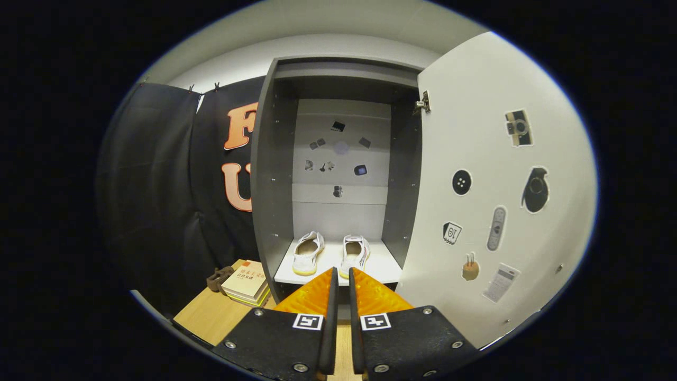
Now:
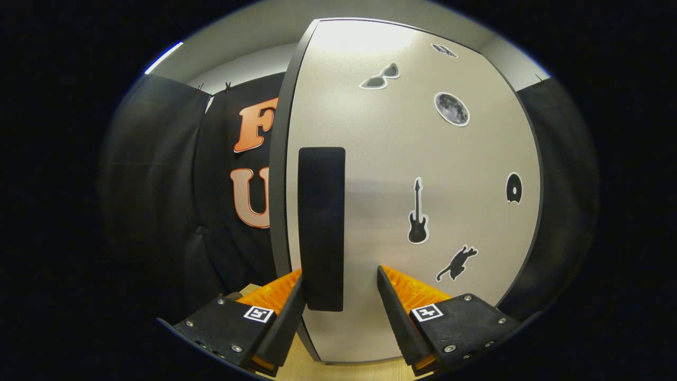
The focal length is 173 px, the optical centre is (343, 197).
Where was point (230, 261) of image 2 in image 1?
[223, 242]
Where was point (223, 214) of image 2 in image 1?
[216, 200]
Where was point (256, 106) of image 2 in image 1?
[242, 108]
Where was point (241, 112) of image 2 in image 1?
[229, 113]
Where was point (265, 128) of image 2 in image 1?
[250, 129]
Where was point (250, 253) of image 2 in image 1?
[240, 235]
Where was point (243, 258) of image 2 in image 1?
[233, 239]
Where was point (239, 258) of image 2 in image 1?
[230, 239]
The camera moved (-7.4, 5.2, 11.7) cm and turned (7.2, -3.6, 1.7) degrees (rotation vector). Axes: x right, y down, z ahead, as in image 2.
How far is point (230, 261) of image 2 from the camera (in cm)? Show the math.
In image 1: (223, 242)
Lens distortion: too large to triangulate
Estimated depth ≈ 65.7 cm
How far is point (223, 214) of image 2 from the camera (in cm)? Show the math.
In image 1: (216, 200)
Lens distortion: too large to triangulate
Estimated depth ≈ 66.0 cm
